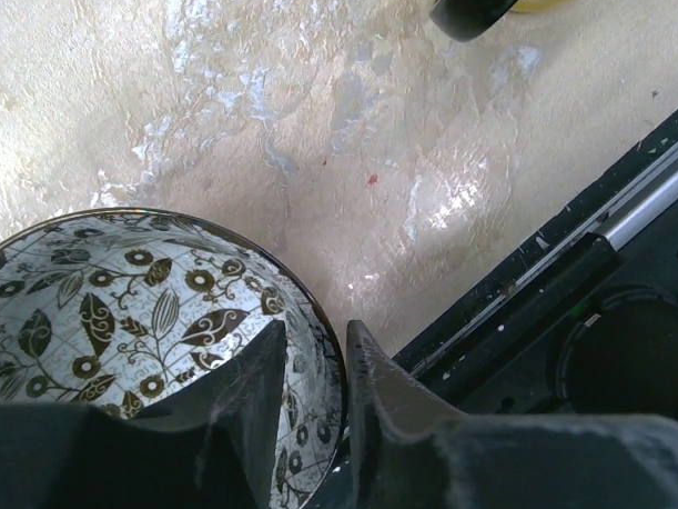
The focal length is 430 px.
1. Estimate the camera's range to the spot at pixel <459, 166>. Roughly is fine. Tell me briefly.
Looking through the camera, the spot at pixel <459, 166> is about 7 inches away.
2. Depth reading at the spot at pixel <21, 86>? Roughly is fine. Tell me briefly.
The distance from the camera to the spot at pixel <21, 86> is 6 inches.
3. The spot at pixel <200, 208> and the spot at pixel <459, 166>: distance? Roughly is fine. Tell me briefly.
The distance from the spot at pixel <200, 208> to the spot at pixel <459, 166> is 4 inches.
